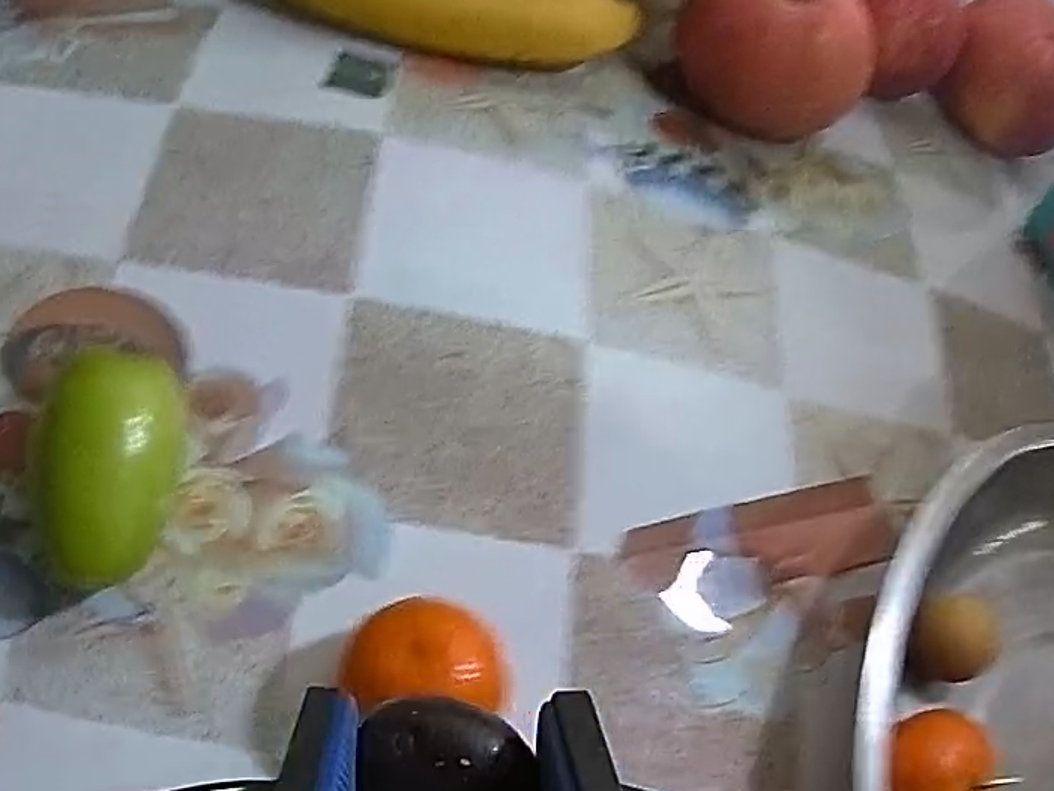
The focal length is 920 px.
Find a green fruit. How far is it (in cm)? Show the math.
Pixel: (107, 448)
Opposite edges: (108, 348), (108, 586)
Size in pixels = 586 - 348 = 238 px
Real size ≈ 5.3 cm
Distance = focal length * real size / size in pixels = 920 * 5.3 / 238 = 20.5 cm
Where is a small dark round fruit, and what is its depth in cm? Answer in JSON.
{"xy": [440, 773], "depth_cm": 11.5}
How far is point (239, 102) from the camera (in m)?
0.27
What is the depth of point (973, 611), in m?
0.23
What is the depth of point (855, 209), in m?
0.31
